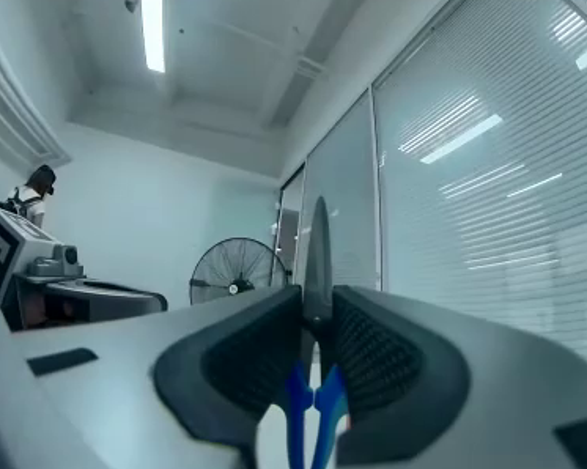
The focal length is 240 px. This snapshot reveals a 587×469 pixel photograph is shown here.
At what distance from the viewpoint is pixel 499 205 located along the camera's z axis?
54.6cm

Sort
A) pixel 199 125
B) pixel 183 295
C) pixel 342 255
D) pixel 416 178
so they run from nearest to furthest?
pixel 416 178, pixel 342 255, pixel 183 295, pixel 199 125

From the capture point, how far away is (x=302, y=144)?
7.669 feet

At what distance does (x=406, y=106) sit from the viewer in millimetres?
943

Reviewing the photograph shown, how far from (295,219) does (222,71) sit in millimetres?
1985

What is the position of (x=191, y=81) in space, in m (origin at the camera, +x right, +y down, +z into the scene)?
(-1.382, -1.885, 2.519)

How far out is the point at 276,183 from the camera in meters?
3.056

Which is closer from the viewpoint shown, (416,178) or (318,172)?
(416,178)

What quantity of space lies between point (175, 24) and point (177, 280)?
8.813ft

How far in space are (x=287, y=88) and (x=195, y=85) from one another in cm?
126.7

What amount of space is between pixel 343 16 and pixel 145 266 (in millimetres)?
3230

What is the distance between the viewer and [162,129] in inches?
105.12

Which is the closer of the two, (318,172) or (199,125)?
(318,172)

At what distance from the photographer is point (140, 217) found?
96.94 inches

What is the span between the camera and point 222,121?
2952 millimetres

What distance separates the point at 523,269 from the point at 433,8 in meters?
1.168

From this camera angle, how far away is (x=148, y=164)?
8.393 ft

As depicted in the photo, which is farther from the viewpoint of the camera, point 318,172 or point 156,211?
point 156,211

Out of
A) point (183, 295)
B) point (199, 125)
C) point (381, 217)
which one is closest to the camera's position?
point (381, 217)

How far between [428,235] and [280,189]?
92.78 inches

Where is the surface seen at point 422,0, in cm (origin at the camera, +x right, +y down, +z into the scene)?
(67.6, -119.1, 73.7)

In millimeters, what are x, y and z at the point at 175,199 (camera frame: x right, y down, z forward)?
(-1366, -357, 2609)

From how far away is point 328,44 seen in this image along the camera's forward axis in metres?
1.895
